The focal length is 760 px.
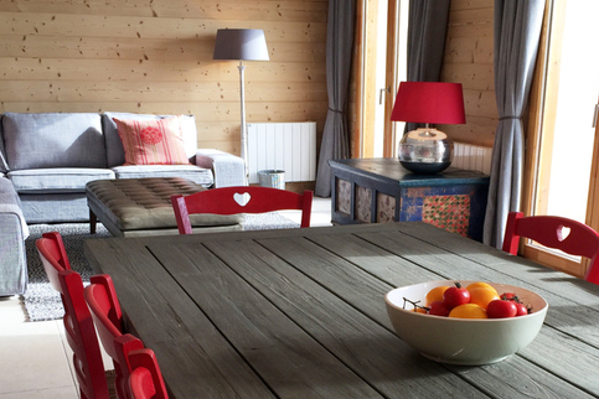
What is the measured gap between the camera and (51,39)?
6.61 m

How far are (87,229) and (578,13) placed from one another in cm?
382

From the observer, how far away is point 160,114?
6.99 metres

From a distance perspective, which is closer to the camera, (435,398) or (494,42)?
(435,398)

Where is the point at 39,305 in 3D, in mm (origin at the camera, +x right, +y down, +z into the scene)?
(-1369, 560, 4021)

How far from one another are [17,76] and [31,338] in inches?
143

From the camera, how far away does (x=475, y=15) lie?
4.89 meters

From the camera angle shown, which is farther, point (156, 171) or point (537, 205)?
point (156, 171)

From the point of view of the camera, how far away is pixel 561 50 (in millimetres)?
4307

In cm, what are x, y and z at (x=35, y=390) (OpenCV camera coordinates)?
(-103, 75, 298)

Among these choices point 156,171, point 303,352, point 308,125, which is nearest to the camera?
point 303,352

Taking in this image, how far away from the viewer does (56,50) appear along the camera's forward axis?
6632 mm

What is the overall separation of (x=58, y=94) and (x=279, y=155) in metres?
2.06

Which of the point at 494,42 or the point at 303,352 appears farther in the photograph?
the point at 494,42

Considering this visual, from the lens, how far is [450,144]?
4572 mm

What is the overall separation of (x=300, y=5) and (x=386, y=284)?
5845mm

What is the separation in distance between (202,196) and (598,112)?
233cm

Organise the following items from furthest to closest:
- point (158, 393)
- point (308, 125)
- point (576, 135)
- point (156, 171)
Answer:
point (308, 125), point (156, 171), point (576, 135), point (158, 393)

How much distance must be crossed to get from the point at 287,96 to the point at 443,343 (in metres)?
6.25

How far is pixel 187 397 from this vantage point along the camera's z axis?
3.89 feet

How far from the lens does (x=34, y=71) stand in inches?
260

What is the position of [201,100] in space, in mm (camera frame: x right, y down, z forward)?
(-902, -908, 7092)

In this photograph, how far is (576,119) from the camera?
435 cm
